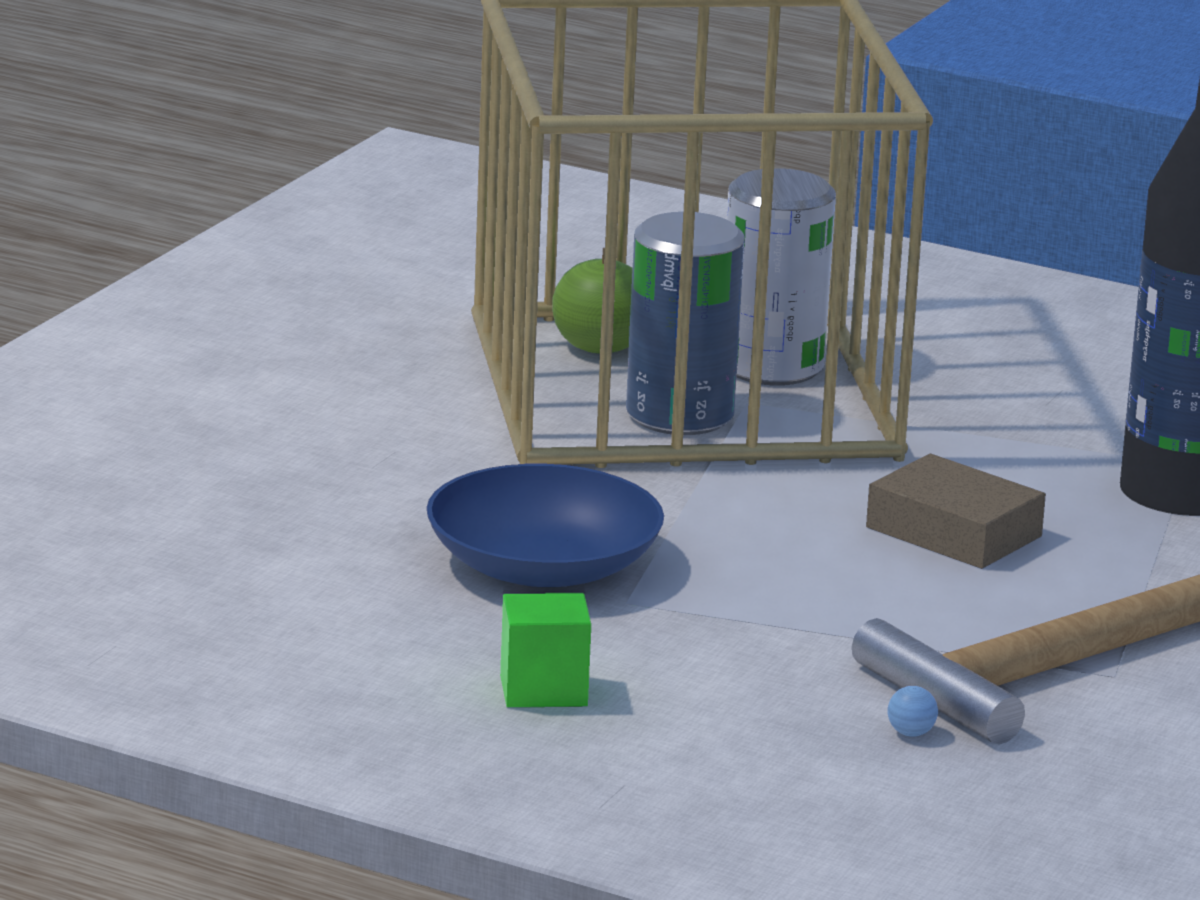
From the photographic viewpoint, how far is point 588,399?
2.68 meters

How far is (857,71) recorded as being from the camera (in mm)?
2708

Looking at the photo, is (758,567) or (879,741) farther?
(758,567)

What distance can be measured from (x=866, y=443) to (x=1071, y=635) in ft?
0.94

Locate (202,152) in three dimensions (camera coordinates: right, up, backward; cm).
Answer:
(-44.2, 33.1, -486.9)

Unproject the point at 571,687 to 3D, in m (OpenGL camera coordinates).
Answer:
(-0.015, -0.125, -2.297)

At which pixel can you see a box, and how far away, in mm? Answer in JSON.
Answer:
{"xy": [955, 510], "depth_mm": 2483}

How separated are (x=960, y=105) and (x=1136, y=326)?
1721 millimetres

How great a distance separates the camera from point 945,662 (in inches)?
90.95

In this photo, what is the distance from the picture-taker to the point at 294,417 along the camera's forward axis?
2.64 metres

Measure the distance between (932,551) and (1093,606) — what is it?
0.11 meters

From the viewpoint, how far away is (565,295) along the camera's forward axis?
272.7 cm

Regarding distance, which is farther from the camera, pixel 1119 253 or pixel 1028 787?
pixel 1119 253

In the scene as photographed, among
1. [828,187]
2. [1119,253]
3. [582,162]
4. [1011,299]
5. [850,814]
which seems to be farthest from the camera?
[582,162]

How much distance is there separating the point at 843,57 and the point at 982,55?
1555 mm

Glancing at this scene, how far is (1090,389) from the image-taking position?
2731 mm

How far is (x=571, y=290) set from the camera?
2.72m

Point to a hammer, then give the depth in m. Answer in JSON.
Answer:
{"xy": [1019, 654], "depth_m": 2.337}

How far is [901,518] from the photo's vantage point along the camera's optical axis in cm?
250.6
